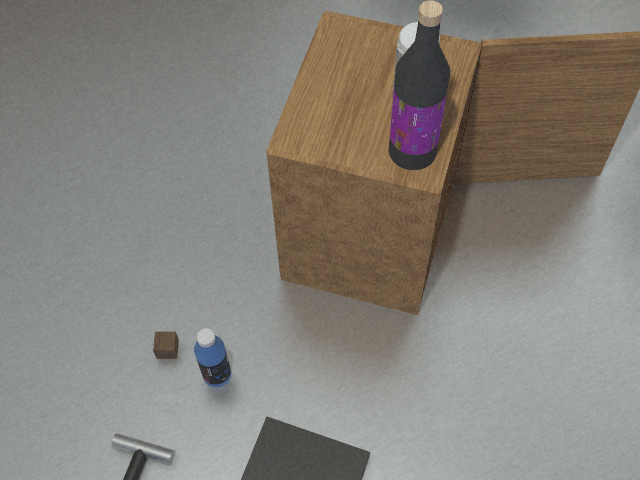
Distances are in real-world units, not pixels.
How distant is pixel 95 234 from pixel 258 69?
549 millimetres

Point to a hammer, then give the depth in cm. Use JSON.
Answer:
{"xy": [140, 454], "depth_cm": 152.2}

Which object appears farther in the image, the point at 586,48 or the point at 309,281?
the point at 309,281

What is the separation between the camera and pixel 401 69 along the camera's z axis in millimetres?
1192

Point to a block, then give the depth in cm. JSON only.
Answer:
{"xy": [166, 345], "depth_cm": 161.3}

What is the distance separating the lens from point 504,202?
181.3 centimetres

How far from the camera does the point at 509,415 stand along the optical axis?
5.168 feet

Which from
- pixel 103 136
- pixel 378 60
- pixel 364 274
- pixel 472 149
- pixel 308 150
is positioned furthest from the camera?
pixel 103 136

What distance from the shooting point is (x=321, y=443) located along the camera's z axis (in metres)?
1.525

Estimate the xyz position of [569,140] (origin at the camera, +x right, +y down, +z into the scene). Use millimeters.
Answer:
(497, -198, 1727)

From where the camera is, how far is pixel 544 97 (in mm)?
1608

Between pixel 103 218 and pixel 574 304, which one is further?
pixel 103 218

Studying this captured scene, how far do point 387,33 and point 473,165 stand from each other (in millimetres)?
403

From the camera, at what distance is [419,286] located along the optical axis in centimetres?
158.3

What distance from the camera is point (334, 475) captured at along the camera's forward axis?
1496 millimetres

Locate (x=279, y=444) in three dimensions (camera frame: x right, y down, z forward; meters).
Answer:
(-0.071, 0.360, 1.526)

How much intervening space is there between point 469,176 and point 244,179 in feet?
1.562

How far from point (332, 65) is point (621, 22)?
3.140 ft

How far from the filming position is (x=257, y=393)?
1604mm
